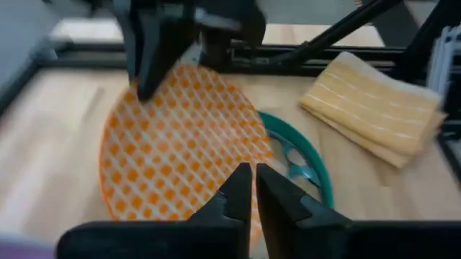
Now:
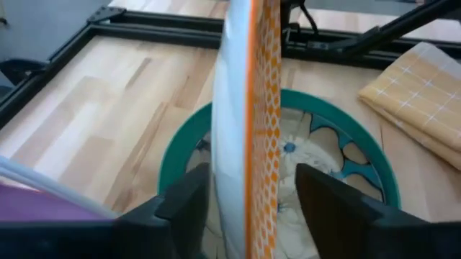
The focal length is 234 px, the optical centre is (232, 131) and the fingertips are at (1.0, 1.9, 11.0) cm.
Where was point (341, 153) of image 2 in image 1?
[286, 159]
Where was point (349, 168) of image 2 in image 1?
[294, 172]
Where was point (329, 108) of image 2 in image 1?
[272, 120]
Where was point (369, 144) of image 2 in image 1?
[307, 148]
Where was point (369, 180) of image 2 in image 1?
[309, 179]
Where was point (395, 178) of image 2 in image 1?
[328, 175]
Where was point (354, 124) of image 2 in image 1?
[294, 132]
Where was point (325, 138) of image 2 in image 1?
[271, 147]
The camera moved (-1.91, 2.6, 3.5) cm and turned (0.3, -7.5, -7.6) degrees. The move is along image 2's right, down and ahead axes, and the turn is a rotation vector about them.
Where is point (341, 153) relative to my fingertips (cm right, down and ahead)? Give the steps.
In image 1: (286, 159)
Lens distortion: small
Corrected for the turn = (286, 159) rotated by (-0.3, 7.5, 7.6) degrees = (315, 171)
Parallax in x = 315 - 341 = -26 px
Pixels from centre = 315 - 232 = 83 px
Depth = (focal length * move right - pixels from centre * move ahead) / parallax = (234 * (-1.91) - 83 * 3.5) / (-26) = (-446.94 - 290.5) / (-26) = -737.44 / (-26) = 28.4 cm
Right of the camera = (x - centre x) * depth / focal length = (341 - 232) * 28.4 / 234 = 13.2 cm
Down from the camera = (y - centre y) * depth / focal length = (153 - 131) * 28.4 / 234 = 2.7 cm
From the fingertips = (right, down, depth) - fingertips = (13.2, 2.7, 28.4) - (1.0, 1.9, 11.0) = (12.2, 0.8, 17.4) cm
Between the fingers? no
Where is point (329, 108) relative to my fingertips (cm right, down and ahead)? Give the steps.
In image 1: (272, 120)
Lens distortion: small
Corrected for the turn = (272, 120) rotated by (-0.3, 7.5, 7.6) degrees = (305, 129)
Parallax in x = 305 - 329 = -24 px
Pixels from centre = 305 - 232 = 73 px
Depth = (focal length * move right - pixels from centre * move ahead) / parallax = (234 * (-1.91) - 73 * 3.5) / (-24) = (-446.94 - 255.5) / (-24) = -702.44 / (-24) = 29.3 cm
Right of the camera = (x - centre x) * depth / focal length = (329 - 232) * 29.3 / 234 = 12.1 cm
Down from the camera = (y - centre y) * depth / focal length = (108 - 131) * 29.3 / 234 = -2.9 cm
From the fingertips = (right, down, depth) - fingertips = (12.1, -2.9, 29.3) - (1.0, 1.9, 11.0) = (11.1, -4.8, 18.3) cm
Between the fingers? no
